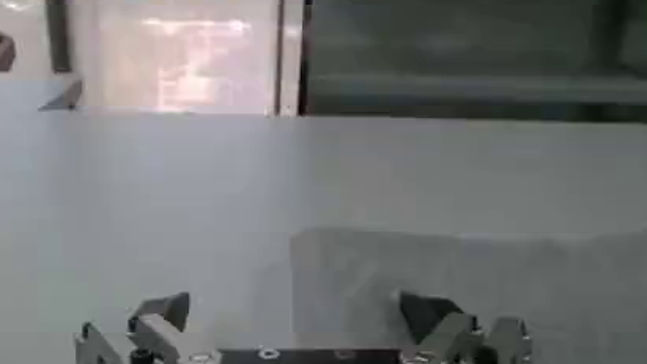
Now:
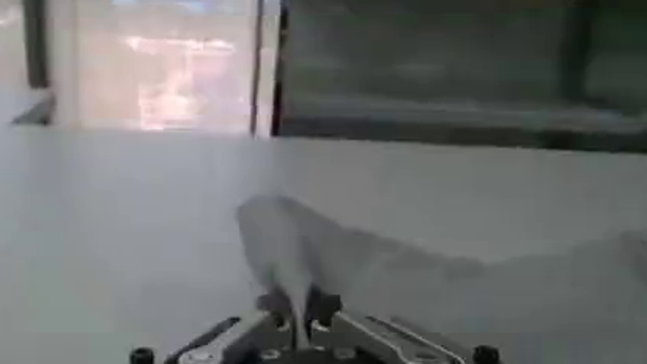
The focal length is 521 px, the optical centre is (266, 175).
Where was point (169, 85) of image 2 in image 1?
[190, 66]
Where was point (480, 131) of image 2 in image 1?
[511, 105]
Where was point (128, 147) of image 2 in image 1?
[159, 130]
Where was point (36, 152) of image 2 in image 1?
[68, 137]
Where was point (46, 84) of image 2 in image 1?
[69, 69]
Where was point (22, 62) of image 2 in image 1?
[45, 47]
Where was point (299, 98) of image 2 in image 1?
[325, 76]
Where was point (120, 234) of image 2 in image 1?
[159, 219]
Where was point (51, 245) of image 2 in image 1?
[90, 231]
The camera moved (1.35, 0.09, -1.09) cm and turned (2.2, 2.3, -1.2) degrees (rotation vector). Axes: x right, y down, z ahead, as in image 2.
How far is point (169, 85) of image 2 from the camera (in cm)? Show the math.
Match in image 1: (190, 66)
Lens distortion: small
With the camera's turn undone = (190, 66) rotated by (-2.2, -2.3, 1.2) degrees = (171, 84)
Disparity in x = 171 - 169 = 2 px, too small to triangulate
Estimated depth ≈ 171.3 cm
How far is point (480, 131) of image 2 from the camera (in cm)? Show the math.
Match in image 1: (511, 105)
Lens distortion: small
With the camera's turn undone = (511, 105) rotated by (-2.2, -2.3, 1.2) degrees = (486, 131)
Disparity in x = 486 - 480 = 6 px, too small to triangulate
Estimated depth ≈ 155.2 cm
